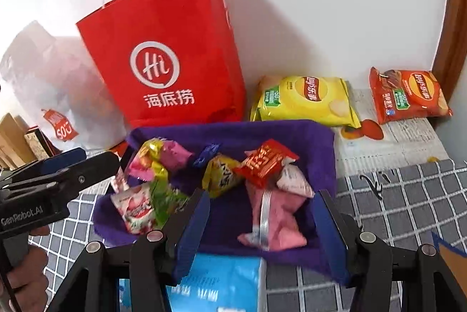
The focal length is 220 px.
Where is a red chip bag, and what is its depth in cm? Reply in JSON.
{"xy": [409, 96], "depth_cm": 35.5}
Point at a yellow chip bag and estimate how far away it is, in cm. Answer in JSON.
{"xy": [303, 99], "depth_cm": 36.8}
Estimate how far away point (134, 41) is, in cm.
25.5
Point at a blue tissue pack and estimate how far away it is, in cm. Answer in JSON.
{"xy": [218, 298], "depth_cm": 16.2}
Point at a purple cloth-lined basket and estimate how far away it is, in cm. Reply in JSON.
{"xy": [303, 133], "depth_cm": 33.3}
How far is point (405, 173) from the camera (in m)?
0.280
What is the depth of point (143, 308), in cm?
4.0
